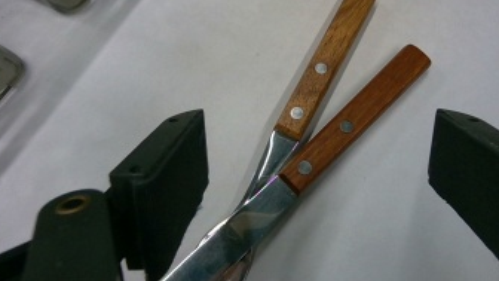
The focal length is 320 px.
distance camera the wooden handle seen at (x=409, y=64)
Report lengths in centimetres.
16.2 centimetres
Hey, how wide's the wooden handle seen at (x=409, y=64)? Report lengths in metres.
0.013 metres
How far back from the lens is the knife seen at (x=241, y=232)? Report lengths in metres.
0.129 metres
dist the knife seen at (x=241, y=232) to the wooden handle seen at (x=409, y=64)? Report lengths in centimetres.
11.2 centimetres
